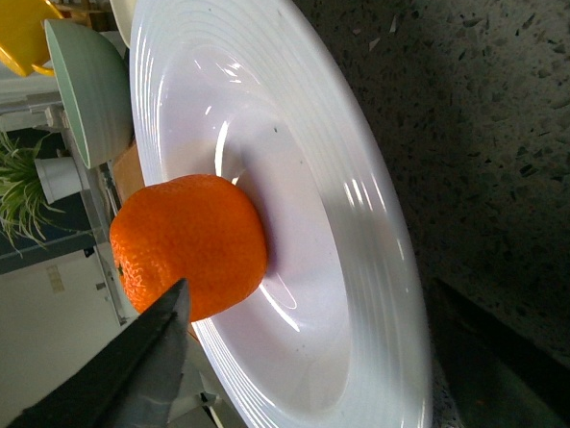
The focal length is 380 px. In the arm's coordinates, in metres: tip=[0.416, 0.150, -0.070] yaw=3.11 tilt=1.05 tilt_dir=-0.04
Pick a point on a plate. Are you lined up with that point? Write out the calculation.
Plate: pixel (242, 98)
Spot straight below the gripper: (394, 250)
Offset right in the picture ≈ -0.081 m
Offset up in the picture ≈ 0.028 m
Picture right, in the arm's axes = (cos(yaw), sin(yaw)) = (cos(3.11), sin(3.11)) = (-1.000, 0.032)
Picture up, in the arm's axes = (-sin(yaw), cos(yaw)) = (-0.032, -1.000)
Move = offset right × picture right + offset up × picture up = -0.081 × (-1.000, 0.032) + 0.028 × (-0.032, -1.000) = (0.080, -0.031) m
New position = tip + move = (0.416, 0.150) + (0.080, -0.031) = (0.496, 0.119) m
Distance to move = √(0.080² + (-0.031)²) = 0.086 m
Lined up (within 0.02 m)? 0.086 ≥ 0.02, so no
